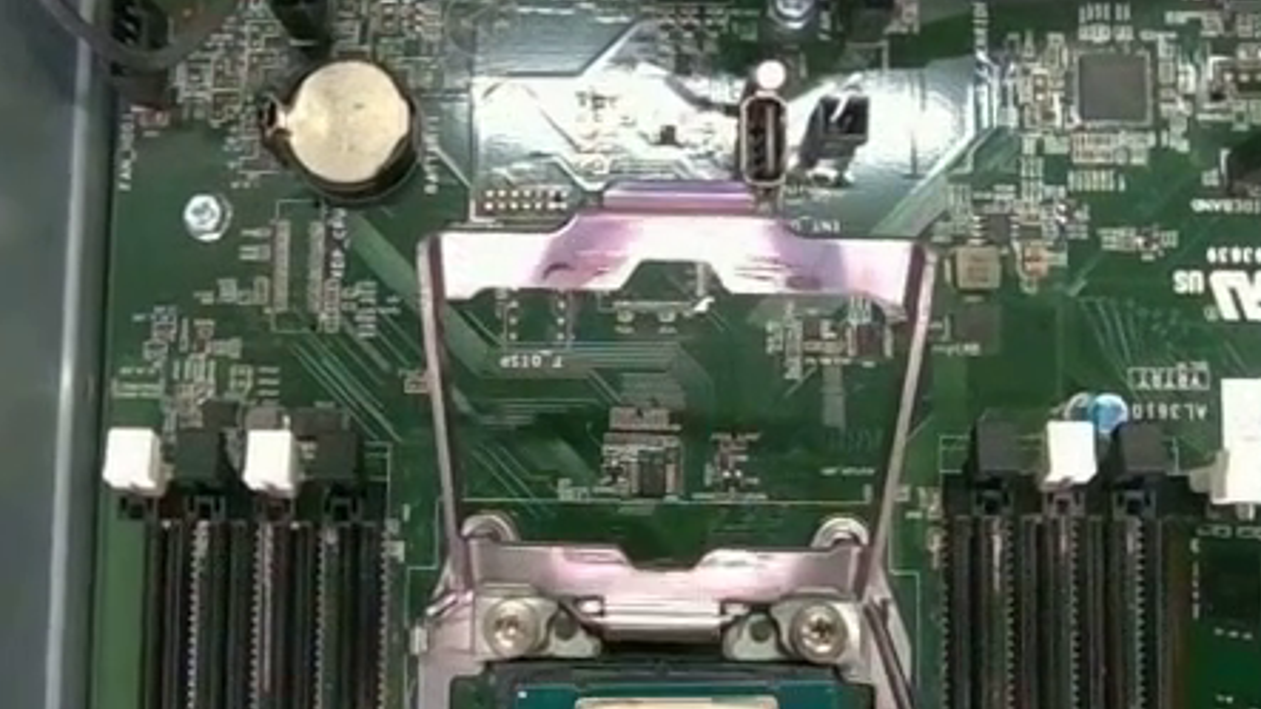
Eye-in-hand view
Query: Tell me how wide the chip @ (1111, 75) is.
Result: 1.2 cm
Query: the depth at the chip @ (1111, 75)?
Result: 18.1 cm
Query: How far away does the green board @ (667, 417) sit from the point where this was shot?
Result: 17.9 cm
